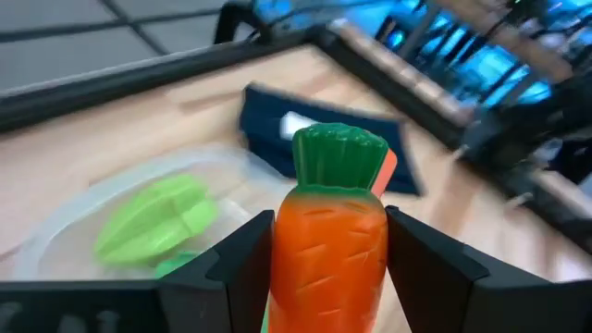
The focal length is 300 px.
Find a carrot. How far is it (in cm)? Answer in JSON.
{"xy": [329, 228], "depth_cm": 8.4}
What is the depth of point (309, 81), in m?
0.450
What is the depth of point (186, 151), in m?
0.287
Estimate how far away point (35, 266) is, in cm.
18.7
